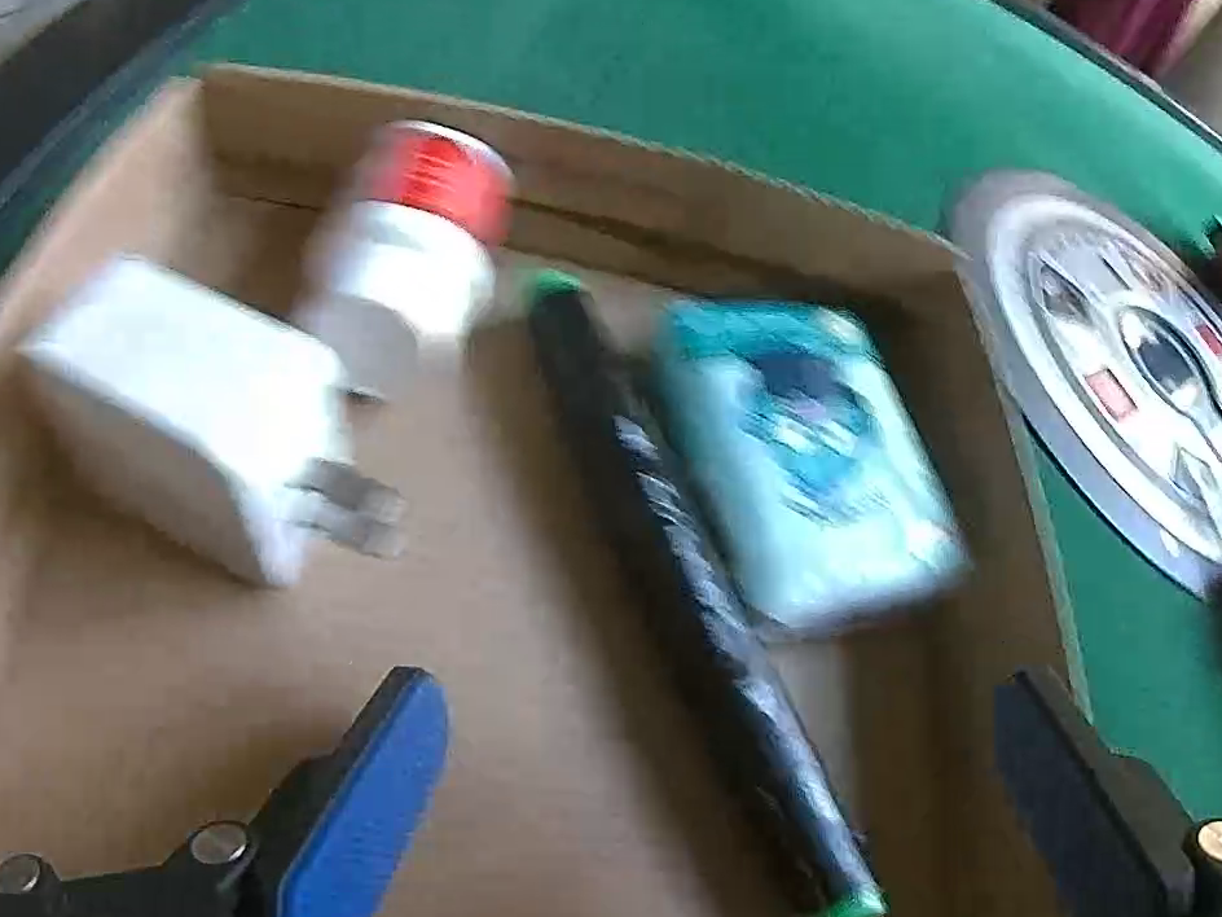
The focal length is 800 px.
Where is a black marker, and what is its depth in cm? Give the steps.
Position in the image: (688, 586)
Endpoints: (650, 631), (737, 590)
Size in the image = sqrt((737 - 650)^2 + (631 - 590)^2) = 96 px
Real size: about 1.7 cm
Depth = focal length * real size / size in the image = 800 * 1.7 / 96 = 14.2 cm
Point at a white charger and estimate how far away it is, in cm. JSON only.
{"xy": [189, 417], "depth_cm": 9.2}
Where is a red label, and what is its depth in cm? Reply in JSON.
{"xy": [440, 181], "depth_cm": 15.1}
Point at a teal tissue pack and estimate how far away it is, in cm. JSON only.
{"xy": [810, 450], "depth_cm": 16.3}
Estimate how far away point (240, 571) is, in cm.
12.0
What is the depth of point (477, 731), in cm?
12.6
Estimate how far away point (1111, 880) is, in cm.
7.1
